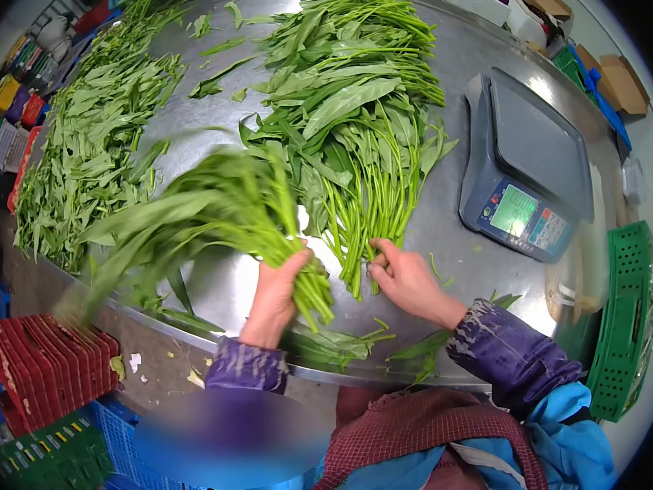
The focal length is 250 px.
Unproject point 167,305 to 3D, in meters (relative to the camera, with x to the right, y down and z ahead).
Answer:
(-0.300, 0.114, 0.401)

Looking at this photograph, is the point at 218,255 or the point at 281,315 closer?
the point at 281,315

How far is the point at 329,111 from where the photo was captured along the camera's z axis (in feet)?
1.208

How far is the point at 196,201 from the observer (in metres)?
0.245

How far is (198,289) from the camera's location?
0.412 m

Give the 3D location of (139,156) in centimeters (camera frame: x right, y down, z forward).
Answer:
(-41.8, -20.5, 42.8)

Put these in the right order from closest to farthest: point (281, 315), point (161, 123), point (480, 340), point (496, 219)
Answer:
point (480, 340)
point (281, 315)
point (496, 219)
point (161, 123)

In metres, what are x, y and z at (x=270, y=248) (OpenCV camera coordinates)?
(-0.073, 0.004, 0.322)

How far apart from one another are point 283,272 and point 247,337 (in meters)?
0.094

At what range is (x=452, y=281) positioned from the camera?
0.419 metres

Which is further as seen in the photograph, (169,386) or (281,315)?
(169,386)

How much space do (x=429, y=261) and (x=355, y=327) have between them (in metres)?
0.173

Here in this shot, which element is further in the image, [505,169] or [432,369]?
[432,369]

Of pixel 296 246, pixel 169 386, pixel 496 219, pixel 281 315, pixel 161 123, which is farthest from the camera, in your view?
pixel 169 386

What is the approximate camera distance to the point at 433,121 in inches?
17.83

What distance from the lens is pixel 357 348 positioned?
396 millimetres

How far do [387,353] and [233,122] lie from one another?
0.529 meters

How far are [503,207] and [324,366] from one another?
1.424 feet

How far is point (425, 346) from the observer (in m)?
0.410

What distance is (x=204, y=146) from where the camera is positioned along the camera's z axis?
0.433 m

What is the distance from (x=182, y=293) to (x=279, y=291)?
23.8 centimetres

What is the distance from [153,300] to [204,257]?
0.469 ft

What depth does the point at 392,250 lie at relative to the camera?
0.318 meters
